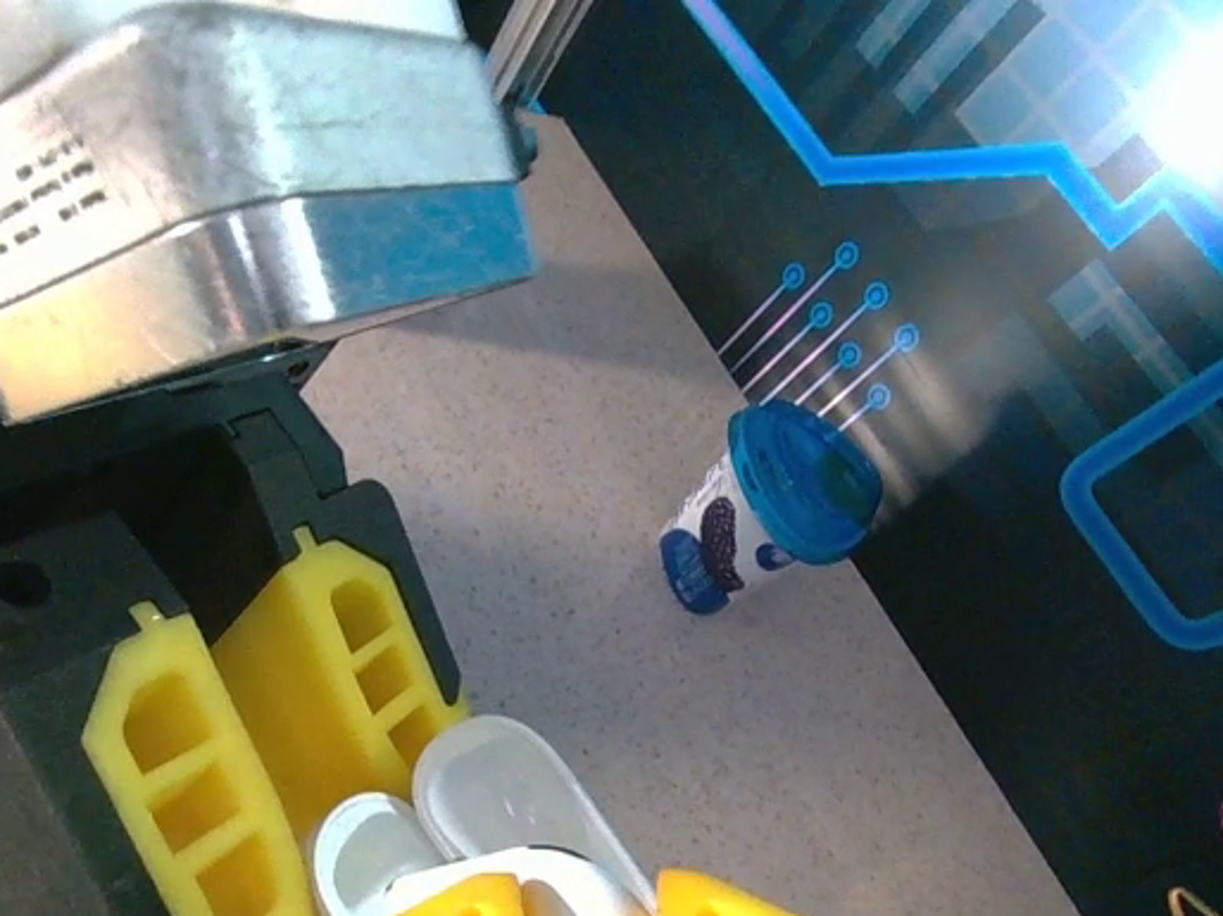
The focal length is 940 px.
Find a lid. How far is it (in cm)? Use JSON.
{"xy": [810, 486], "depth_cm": 50.3}
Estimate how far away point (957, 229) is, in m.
0.587
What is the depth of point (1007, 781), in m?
0.626
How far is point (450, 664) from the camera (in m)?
0.154
